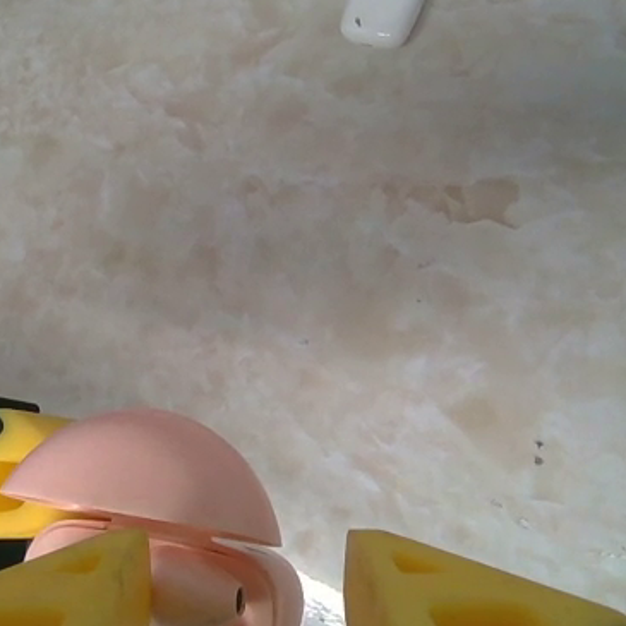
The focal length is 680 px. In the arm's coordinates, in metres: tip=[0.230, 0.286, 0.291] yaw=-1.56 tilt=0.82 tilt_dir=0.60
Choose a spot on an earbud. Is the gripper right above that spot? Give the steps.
Earbud: pixel (198, 595)
Where the gripper would land: (275, 554)
Gap right in the picture ≈ -0.010 m
Gap up in the picture ≈ -0.006 m
Picture right, in the arm's axes = (cos(yaw), sin(yaw)) = (cos(-1.56), sin(-1.56)) = (0.011, -1.000)
Picture up, in the arm's axes = (-sin(yaw), cos(yaw)) = (1.000, 0.011)
Move = gap right · picture right + gap up · picture up = -0.010 · (0.011, -1.000) + (-0.006) · (1.000, 0.011) = (-0.006, 0.010) m
Target = tip + move = (0.230, 0.286) + (-0.006, 0.010) = (0.224, 0.296) m
Distance to move = √((-0.006)² + 0.010²) = 0.012 m
Lined up (within 0.02 m)? 0.012 < 0.02, so yes
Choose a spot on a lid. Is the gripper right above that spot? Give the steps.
Lid: pixel (143, 472)
Where the gripper would land: (275, 554)
Gap right in the picture ≈ -0.016 m
Gap up in the picture ≈ 0.012 m
Picture right, in the arm's axes = (cos(yaw), sin(yaw)) = (cos(-1.56), sin(-1.56)) = (0.011, -1.000)
Picture up, in the arm's axes = (-sin(yaw), cos(yaw)) = (1.000, 0.011)
Move = gap right · picture right + gap up · picture up = -0.016 · (0.011, -1.000) + 0.012 · (1.000, 0.011) = (0.012, 0.016) m
Target = tip + move = (0.230, 0.286) + (0.012, 0.016) = (0.242, 0.302) m
Distance to move = √(0.012² + 0.016²) = 0.02000 m
Lined up (within 0.02 m)? 0.02000 ≥ 0.02, so no
